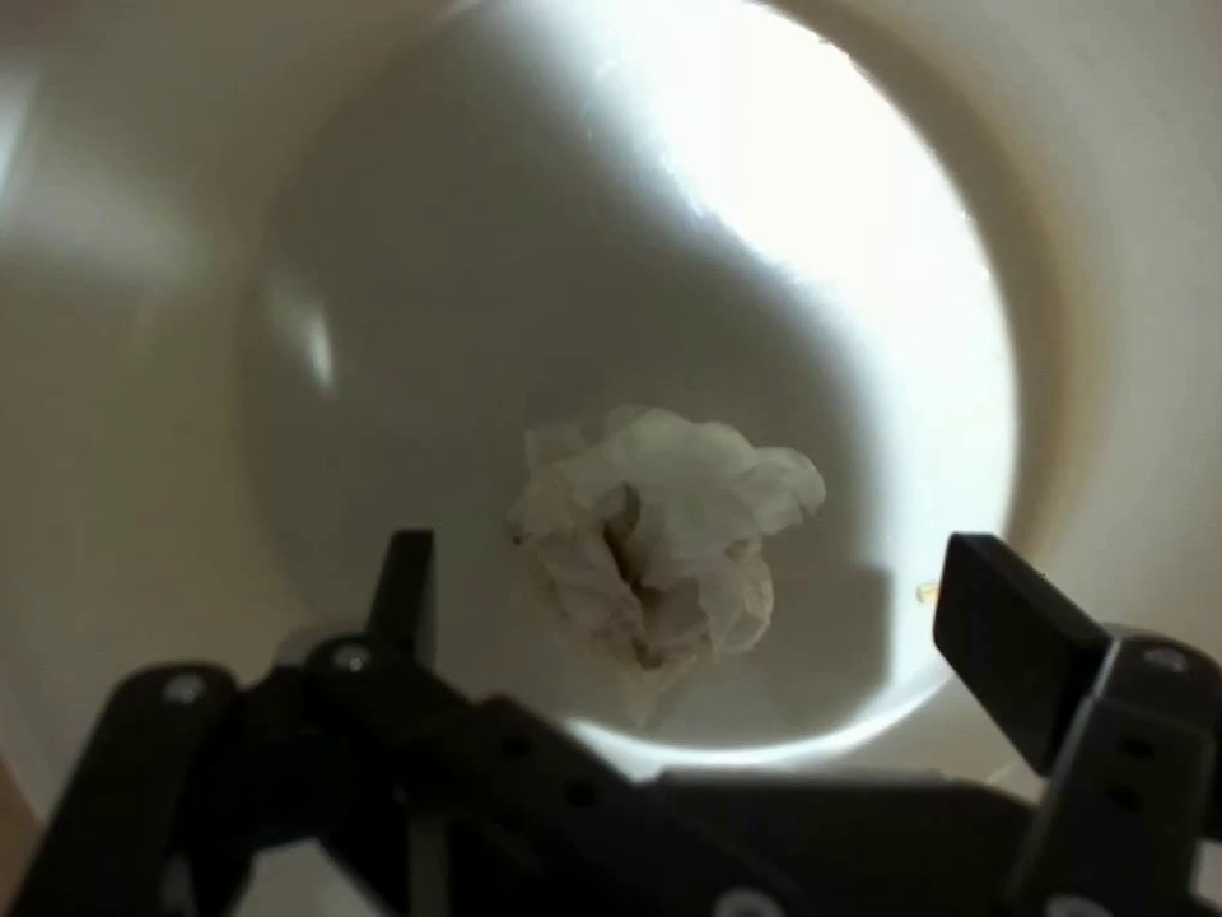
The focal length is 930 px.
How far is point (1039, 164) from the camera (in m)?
0.189
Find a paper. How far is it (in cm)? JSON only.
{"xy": [662, 522], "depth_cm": 16.6}
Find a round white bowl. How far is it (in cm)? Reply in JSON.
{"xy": [84, 383], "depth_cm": 14.3}
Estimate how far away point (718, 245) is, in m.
0.196
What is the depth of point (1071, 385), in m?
0.202
